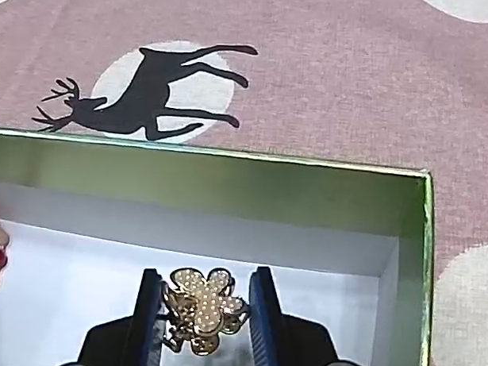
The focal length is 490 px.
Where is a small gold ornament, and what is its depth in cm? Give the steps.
Position in the image: (205, 308)
Opposite edges: (204, 355), (205, 276)
Span in pixels = √((205 − 204)² + (355 − 276)²) = 79 px
Actual span ≈ 2.1 cm
Depth = focal length × actual span / span in pixels = 490 × 2.1 / 79 = 13.0 cm
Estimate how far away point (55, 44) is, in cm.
27.5
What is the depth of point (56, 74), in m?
0.261
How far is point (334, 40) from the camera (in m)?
0.243
